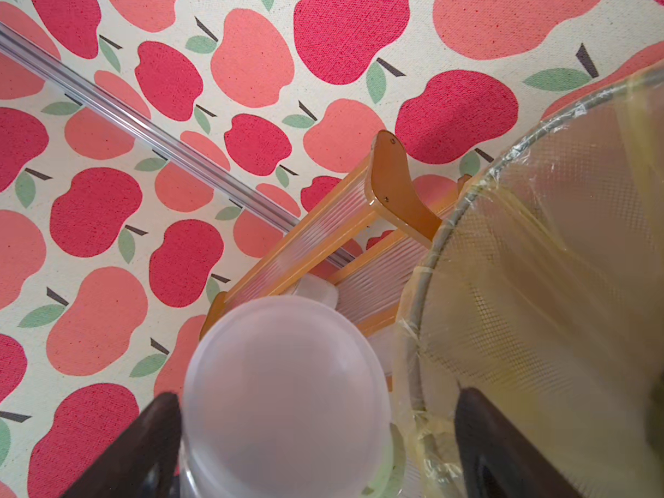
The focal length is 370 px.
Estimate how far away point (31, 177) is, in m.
0.725
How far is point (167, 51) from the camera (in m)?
0.666
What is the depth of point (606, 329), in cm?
29.0
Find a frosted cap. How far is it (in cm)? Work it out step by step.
Pixel: (287, 409)
Edges: (184, 419), (389, 408)
Apparent size = √((389 − 184)² + (419 − 408)²) = 205 px
True size ≈ 4.8 cm
Depth = focal length × true size ÷ apparent size = 370 × 4.8 ÷ 205 = 8.7 cm
